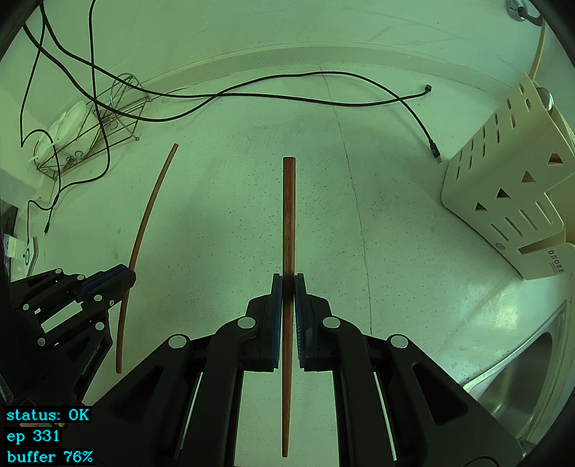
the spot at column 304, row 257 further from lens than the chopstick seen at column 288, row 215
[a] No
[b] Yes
b
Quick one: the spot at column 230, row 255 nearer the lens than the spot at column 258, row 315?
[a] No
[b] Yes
a
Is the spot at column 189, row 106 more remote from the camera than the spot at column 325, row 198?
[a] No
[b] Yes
b
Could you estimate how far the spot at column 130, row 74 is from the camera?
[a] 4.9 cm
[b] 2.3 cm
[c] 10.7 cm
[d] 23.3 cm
d
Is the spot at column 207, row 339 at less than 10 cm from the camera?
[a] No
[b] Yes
b
